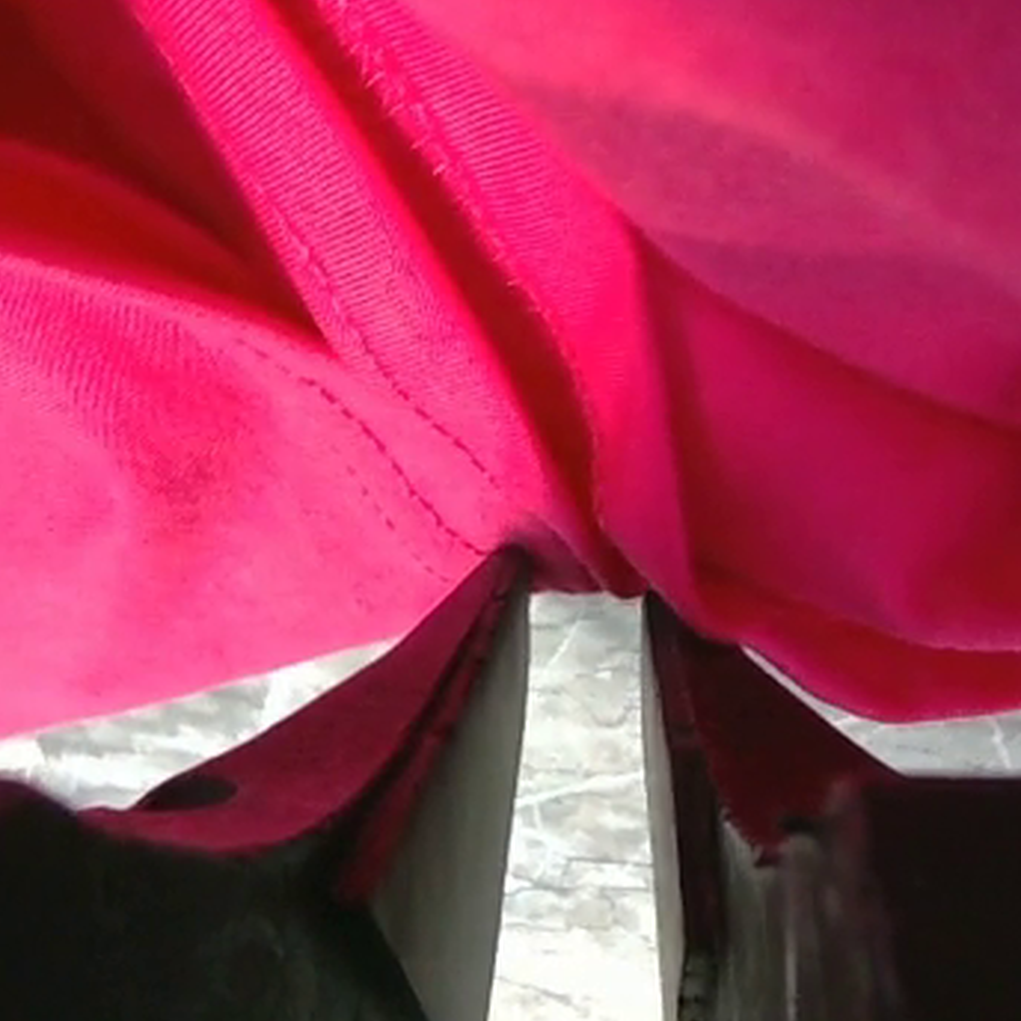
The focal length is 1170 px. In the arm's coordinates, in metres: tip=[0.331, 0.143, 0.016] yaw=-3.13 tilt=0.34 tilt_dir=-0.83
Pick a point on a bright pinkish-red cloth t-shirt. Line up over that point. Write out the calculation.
Bright pinkish-red cloth t-shirt: pixel (912, 197)
Spot straight below the gripper: (581, 575)
Error right in the picture ≈ 0.034 m
Error up in the picture ≈ 0.062 m
Picture right, in the arm's axes = (cos(yaw), sin(yaw)) = (cos(-3.13), sin(-3.13)) = (-1.000, -0.012)
Picture up, in the arm's axes = (-sin(yaw), cos(yaw)) = (0.012, -1.000)
Move = error right × picture right + error up × picture up = 0.034 × (-1.000, -0.012) + 0.062 × (0.012, -1.000) = (-0.033, -0.062) m
New position = tip + move = (0.331, 0.143) + (-0.033, -0.062) = (0.298, 0.081) m
Distance to move = √((-0.033)² + (-0.062)²) = 0.070 m
Already lined up (within 0.02 m)? 0.070 ≥ 0.02, so no
